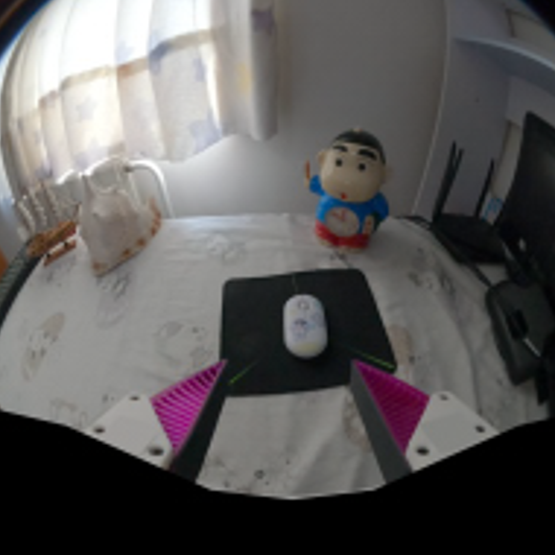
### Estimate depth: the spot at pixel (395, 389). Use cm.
I'd estimate 11.1 centimeters.

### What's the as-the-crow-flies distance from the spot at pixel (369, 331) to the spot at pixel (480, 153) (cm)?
Estimated: 70.1 centimeters.

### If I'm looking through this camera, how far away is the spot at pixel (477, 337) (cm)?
That's 34.1 centimeters.

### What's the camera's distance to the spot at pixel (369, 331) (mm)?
That's 369 millimeters.

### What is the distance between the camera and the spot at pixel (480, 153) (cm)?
53.2 centimeters or so.

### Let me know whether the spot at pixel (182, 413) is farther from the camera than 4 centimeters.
Yes.

